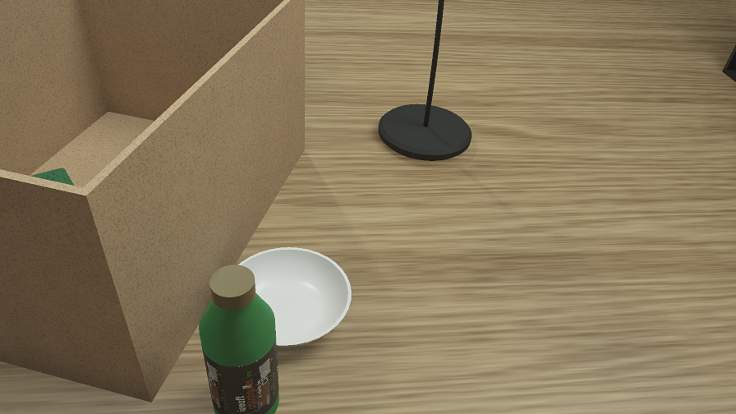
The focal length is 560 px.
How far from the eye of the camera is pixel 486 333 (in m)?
0.55

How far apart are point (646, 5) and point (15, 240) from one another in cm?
142.8

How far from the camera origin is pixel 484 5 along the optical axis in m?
1.27

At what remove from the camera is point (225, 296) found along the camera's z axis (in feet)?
1.21

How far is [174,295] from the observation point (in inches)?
18.44

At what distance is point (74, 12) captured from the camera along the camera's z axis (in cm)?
69.9

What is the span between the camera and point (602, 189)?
29.50 inches

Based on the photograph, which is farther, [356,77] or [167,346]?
[356,77]

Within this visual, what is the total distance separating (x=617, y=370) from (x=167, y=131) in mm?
448

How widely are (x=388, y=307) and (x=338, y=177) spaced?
0.22m

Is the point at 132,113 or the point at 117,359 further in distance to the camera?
the point at 132,113

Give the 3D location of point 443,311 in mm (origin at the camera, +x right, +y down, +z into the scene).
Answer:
(76, 106, 566)

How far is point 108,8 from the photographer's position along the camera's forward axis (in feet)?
2.30

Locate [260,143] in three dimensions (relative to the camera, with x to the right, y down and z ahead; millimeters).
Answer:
(-114, -68, 597)

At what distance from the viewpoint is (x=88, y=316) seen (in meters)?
0.41

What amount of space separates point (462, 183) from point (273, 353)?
1.299ft

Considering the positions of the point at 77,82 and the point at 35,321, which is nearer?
the point at 35,321
